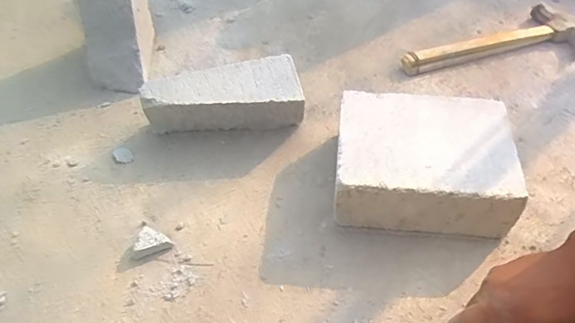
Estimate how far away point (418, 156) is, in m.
0.524
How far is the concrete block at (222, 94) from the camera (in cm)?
62.2
